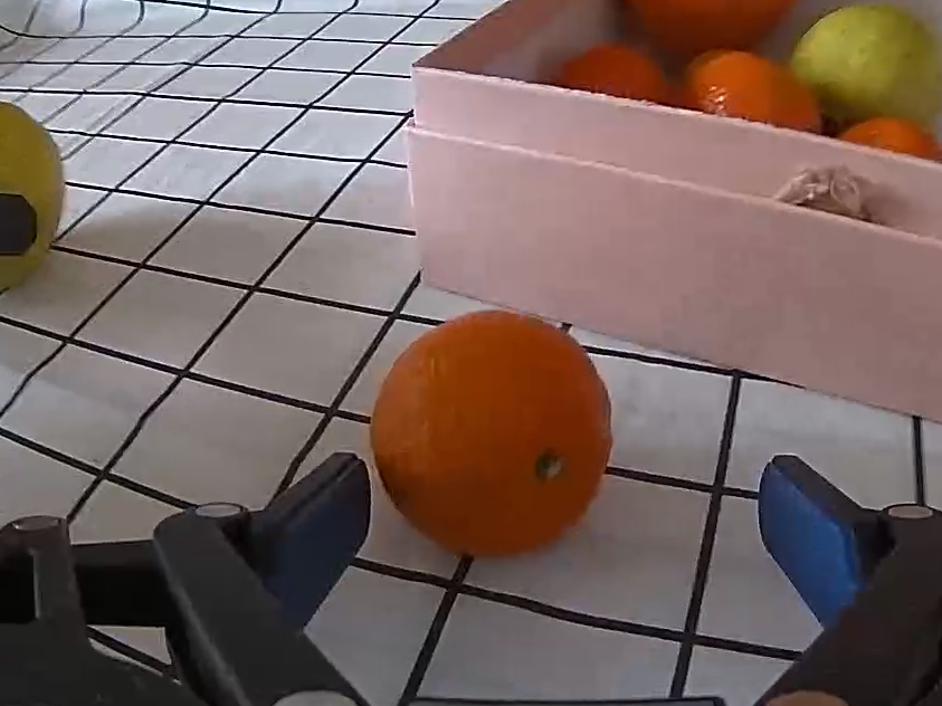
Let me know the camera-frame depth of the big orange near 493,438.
roughly 12.2 centimetres
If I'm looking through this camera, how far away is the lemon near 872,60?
roughly 25.7 centimetres
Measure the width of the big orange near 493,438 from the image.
roughly 3.8 centimetres
